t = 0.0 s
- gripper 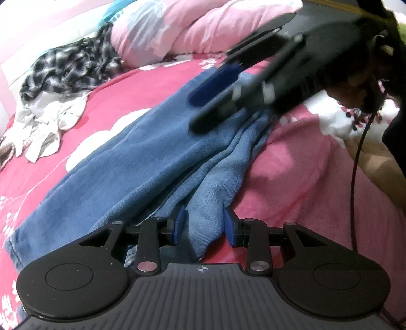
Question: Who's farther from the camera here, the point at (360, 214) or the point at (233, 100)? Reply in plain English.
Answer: Between the point at (233, 100) and the point at (360, 214), the one that lies farther from the camera is the point at (360, 214).

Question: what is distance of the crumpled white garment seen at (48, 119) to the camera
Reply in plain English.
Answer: From the viewpoint of this photo, the crumpled white garment seen at (48, 119) is 411 mm away.

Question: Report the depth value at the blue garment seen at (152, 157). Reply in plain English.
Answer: The distance between the lens and the blue garment seen at (152, 157) is 206 mm.

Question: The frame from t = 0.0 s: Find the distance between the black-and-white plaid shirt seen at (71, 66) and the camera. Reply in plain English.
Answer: Seen from the camera, the black-and-white plaid shirt seen at (71, 66) lies at a depth of 437 mm.

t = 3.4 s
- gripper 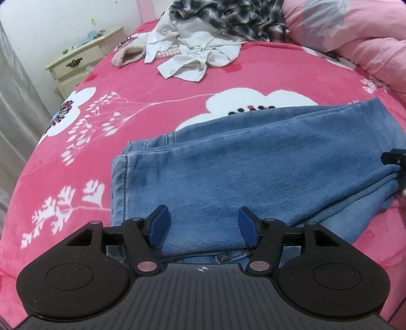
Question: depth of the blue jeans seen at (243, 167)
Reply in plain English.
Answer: As far as I can tell, the blue jeans seen at (243, 167) are 194 mm from the camera.

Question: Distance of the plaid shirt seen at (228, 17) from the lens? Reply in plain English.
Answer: The plaid shirt seen at (228, 17) sits 428 mm from the camera.

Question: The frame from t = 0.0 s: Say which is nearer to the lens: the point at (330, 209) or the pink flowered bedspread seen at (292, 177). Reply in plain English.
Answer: The point at (330, 209) and the pink flowered bedspread seen at (292, 177) differ in depth, and the closer of them is the point at (330, 209).

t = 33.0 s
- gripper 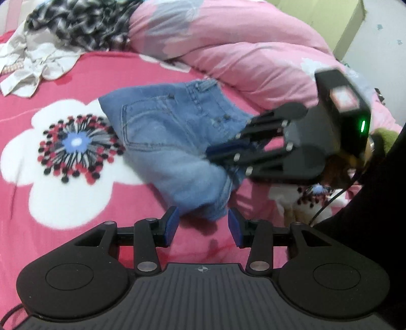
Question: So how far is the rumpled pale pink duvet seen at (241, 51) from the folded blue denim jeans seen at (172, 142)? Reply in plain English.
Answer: The distance separating the rumpled pale pink duvet seen at (241, 51) and the folded blue denim jeans seen at (172, 142) is roughly 373 mm.

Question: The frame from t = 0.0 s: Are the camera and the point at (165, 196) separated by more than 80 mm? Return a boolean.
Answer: true

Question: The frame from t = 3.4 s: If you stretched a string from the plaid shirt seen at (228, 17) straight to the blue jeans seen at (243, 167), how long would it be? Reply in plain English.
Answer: In the real scene, the plaid shirt seen at (228, 17) and the blue jeans seen at (243, 167) are separated by 498 mm, point to point.

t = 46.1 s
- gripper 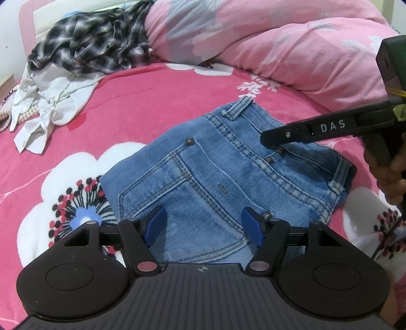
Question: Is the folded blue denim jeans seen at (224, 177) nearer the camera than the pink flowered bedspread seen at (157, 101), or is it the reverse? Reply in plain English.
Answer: Between the folded blue denim jeans seen at (224, 177) and the pink flowered bedspread seen at (157, 101), the lens is nearest to the folded blue denim jeans.

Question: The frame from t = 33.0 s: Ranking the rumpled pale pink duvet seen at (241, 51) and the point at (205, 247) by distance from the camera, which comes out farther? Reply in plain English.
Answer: Of the rumpled pale pink duvet seen at (241, 51) and the point at (205, 247), the one with the larger depth is the rumpled pale pink duvet seen at (241, 51).

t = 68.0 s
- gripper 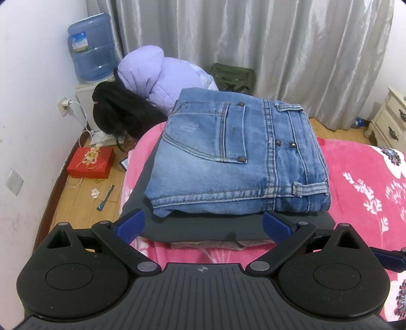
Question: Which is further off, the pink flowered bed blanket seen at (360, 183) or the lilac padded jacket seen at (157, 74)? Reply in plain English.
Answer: Comparing how far the pink flowered bed blanket seen at (360, 183) and the lilac padded jacket seen at (157, 74) are from the camera, the farther is the lilac padded jacket.

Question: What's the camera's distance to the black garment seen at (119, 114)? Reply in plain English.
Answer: From the viewpoint of this photo, the black garment seen at (119, 114) is 630 mm away.

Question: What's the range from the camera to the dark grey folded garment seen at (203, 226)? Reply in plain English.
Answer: The dark grey folded garment seen at (203, 226) sits 208 mm from the camera.

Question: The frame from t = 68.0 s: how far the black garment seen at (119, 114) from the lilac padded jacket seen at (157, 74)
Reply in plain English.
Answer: Straight-line distance, the black garment seen at (119, 114) to the lilac padded jacket seen at (157, 74): 213 mm.

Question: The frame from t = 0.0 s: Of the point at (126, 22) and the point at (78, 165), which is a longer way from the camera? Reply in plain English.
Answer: For the point at (126, 22) versus the point at (78, 165), the deeper object is the point at (126, 22).

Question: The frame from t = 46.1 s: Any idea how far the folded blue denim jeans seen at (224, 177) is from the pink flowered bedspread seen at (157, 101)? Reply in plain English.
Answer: The folded blue denim jeans seen at (224, 177) and the pink flowered bedspread seen at (157, 101) are 229 mm apart.

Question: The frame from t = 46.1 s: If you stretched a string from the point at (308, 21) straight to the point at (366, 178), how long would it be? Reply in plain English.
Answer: The direct distance between the point at (308, 21) and the point at (366, 178) works out to 321 mm.

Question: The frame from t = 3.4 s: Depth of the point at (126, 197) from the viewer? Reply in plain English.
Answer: The distance between the camera and the point at (126, 197) comes out to 175 mm.

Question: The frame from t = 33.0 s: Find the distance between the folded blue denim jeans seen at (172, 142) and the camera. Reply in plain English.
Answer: The distance from the camera to the folded blue denim jeans seen at (172, 142) is 221 mm.

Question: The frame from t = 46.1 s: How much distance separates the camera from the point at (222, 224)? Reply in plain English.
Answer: The point at (222, 224) appears at a camera distance of 154 mm.

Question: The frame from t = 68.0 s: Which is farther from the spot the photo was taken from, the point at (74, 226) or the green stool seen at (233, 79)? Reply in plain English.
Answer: In terms of distance to the camera, between the point at (74, 226) and the green stool seen at (233, 79) the larger belongs to the green stool seen at (233, 79).

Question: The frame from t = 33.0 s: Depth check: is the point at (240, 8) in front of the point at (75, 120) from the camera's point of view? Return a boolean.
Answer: false

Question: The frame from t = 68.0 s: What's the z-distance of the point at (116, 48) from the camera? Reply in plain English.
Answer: The distance between the lens and the point at (116, 48) is 971 mm.

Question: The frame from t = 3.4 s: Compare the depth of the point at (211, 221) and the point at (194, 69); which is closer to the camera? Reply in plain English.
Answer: Weighing the point at (211, 221) against the point at (194, 69) for camera distance, the nearer is the point at (211, 221).

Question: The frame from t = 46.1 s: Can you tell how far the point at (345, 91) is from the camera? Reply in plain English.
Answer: The point at (345, 91) lies at roughly 245 mm from the camera.

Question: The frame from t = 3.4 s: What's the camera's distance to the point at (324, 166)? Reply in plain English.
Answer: The point at (324, 166) is at a depth of 182 mm.

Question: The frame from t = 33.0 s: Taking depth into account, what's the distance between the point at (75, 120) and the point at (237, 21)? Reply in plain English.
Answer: The vector from the point at (75, 120) to the point at (237, 21) has a length of 477 mm.

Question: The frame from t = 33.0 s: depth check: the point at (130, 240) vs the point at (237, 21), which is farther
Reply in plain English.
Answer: From the camera's viewpoint, the farther of the point at (130, 240) and the point at (237, 21) is the point at (237, 21).

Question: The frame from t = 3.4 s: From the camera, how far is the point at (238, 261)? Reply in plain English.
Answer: Looking through the camera, the point at (238, 261) is about 133 mm away.

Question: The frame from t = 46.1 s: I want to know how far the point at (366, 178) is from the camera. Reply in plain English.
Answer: Looking through the camera, the point at (366, 178) is about 219 mm away.

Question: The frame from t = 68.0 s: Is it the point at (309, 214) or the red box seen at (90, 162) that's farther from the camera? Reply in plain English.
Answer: Given the point at (309, 214) and the red box seen at (90, 162), the farther one from the lens is the red box seen at (90, 162).

